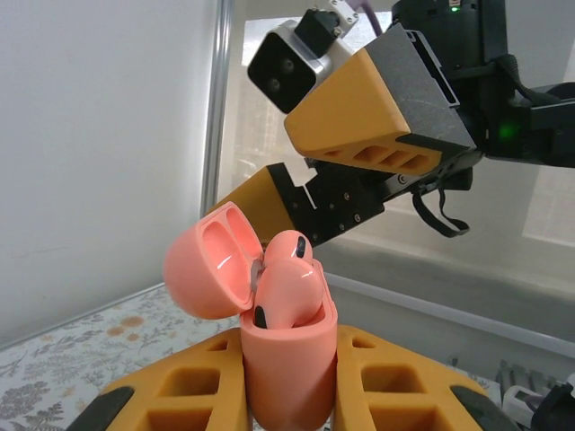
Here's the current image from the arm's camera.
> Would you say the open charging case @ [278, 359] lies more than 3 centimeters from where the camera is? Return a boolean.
true
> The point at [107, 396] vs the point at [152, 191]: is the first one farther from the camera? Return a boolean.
false
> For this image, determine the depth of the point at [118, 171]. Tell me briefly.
About 72.9 centimeters from the camera.
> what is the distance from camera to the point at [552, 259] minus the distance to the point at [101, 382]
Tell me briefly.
Looks like 15.6 centimeters.
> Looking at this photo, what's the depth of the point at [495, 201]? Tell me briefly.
Approximately 69.7 centimeters.
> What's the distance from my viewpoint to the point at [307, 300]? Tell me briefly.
The camera is 7.4 centimeters from the point at [307, 300].
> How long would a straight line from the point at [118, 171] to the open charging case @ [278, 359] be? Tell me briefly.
My estimate is 75.2 centimeters.
